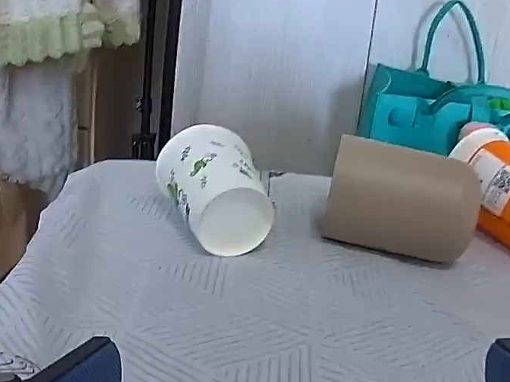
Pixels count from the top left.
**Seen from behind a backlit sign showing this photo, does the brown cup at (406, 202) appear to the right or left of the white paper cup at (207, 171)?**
left

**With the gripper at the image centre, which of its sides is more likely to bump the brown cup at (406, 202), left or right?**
right

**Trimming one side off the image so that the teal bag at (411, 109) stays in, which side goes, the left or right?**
left

